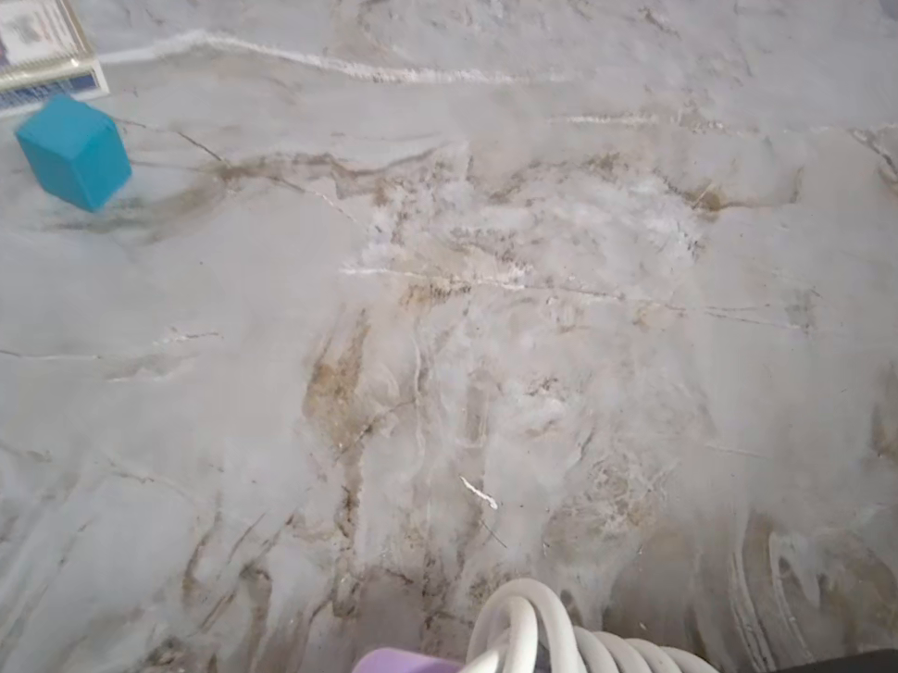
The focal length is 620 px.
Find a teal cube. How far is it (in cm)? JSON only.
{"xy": [68, 137], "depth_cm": 26.5}
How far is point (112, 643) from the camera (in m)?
0.208
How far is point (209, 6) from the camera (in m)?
0.360
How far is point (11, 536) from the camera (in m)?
0.218
